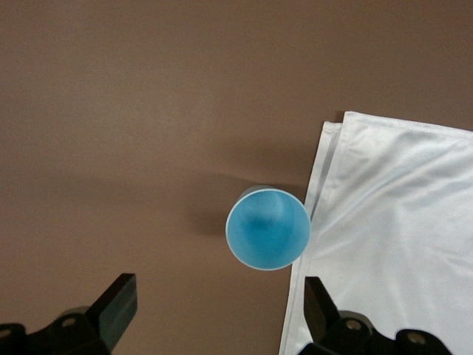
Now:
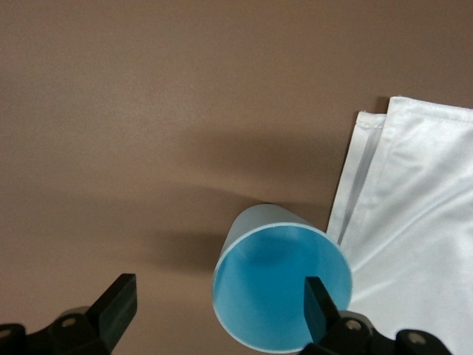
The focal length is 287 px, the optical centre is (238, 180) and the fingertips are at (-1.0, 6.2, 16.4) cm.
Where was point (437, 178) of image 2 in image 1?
[380, 167]
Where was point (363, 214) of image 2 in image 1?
[328, 192]
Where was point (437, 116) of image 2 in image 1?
[377, 124]
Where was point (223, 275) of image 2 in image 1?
[231, 226]
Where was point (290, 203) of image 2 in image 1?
[278, 184]
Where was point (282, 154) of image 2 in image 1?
[272, 151]
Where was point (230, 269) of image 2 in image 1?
[236, 224]
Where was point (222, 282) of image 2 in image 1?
[231, 230]
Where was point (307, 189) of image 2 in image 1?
[290, 175]
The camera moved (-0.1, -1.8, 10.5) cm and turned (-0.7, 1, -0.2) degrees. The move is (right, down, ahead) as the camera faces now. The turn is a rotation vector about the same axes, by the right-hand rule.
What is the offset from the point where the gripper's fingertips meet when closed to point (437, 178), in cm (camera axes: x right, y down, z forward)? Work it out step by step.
Match in image 1: (380, 167)
Lens distortion: small
Corrected for the turn = (380, 167) rotated by (0.7, -1, 0.2) degrees = (374, 164)
Shift in x = 374 - 437 = -63 px
Pixels from centre = 374 - 238 = 136 px
Depth = (focal length * move right - pixels from centre * move ahead) / shift = (287 * (-0.1) - 136 * 10.5) / (-63) = (-28.7 - 1428) / (-63) = -1456.7 / (-63) = 23.1 cm
Right of the camera ≈ 16.2 cm
Down from the camera ≈ -0.2 cm
Offset = (right, down, depth) - fingertips = (16.2, -0.2, 23.1) - (-1.0, 6.2, 16.4) = (17.2, -6.4, 6.7) cm
Would the fingertips close on that exact spot? no
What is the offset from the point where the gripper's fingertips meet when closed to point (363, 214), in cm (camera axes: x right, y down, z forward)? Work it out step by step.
Match in image 1: (328, 192)
Lens distortion: small
Corrected for the turn = (328, 192) rotated by (0.7, -1, 0.2) degrees = (322, 189)
Shift in x = 322 - 363 = -41 px
Pixels from centre = 322 - 238 = 84 px
Depth = (focal length * move right - pixels from centre * move ahead) / shift = (287 * (-0.1) - 84 * 10.5) / (-41) = (-28.7 - 882) / (-41) = -910.7 / (-41) = 22.2 cm
Right of the camera = (x - centre x) * depth / focal length = (363 - 238) * 22.2 / 287 = 9.7 cm
Down from the camera = (y - centre y) * depth / focal length = (214 - 180) * 22.2 / 287 = 2.6 cm
Offset = (right, down, depth) - fingertips = (9.7, 2.6, 22.2) - (-1.0, 6.2, 16.4) = (10.7, -3.6, 5.8) cm
Would the fingertips close on that exact spot? no
